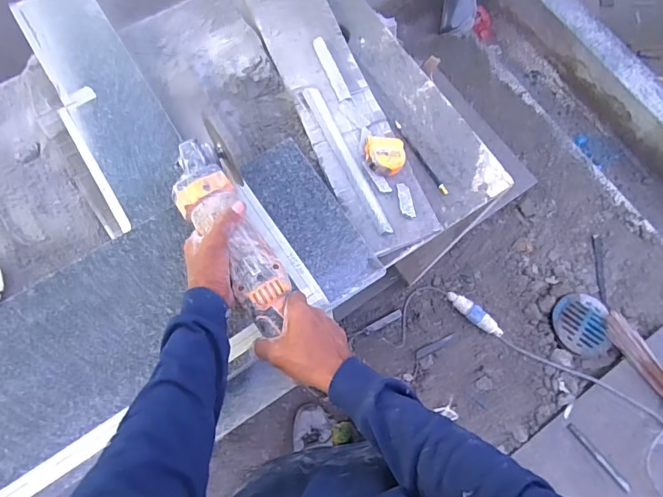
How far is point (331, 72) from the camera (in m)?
0.729
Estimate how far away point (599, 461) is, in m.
1.268
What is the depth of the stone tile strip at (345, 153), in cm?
69.3
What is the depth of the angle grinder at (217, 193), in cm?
56.3
